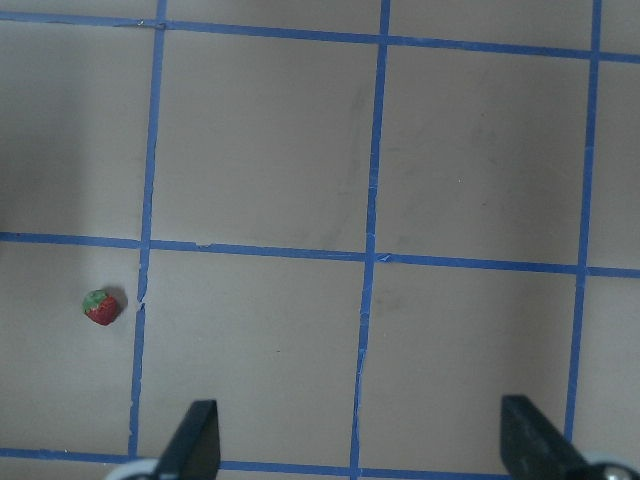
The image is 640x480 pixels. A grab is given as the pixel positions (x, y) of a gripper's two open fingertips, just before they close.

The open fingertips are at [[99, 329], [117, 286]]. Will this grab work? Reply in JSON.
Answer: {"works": true}

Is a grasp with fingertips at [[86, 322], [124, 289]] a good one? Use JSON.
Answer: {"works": true}

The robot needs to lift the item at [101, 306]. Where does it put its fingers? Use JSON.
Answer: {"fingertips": [[88, 321], [122, 290]]}

